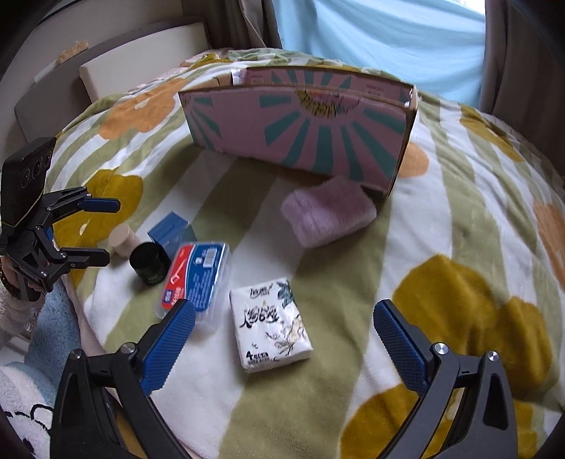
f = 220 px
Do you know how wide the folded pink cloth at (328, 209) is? 5.1 cm
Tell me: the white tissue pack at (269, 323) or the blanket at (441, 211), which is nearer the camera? That would be the white tissue pack.
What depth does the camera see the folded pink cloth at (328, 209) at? The depth is 17.7 cm.
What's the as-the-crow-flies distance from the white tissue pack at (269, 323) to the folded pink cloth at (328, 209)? Roughly 10.1 cm in a straight line.
